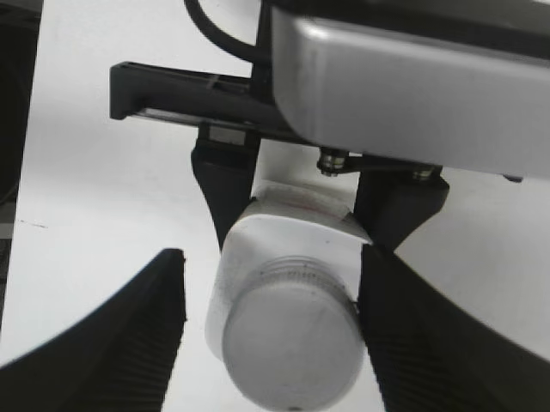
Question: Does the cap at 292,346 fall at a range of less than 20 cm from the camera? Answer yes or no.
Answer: yes

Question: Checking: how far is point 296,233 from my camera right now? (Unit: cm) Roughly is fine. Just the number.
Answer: 14

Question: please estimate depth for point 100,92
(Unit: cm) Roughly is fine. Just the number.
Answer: 24

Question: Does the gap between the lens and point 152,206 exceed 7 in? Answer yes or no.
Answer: yes

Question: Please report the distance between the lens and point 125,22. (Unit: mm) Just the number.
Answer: 235

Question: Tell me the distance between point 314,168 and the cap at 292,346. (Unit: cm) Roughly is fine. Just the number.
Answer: 14

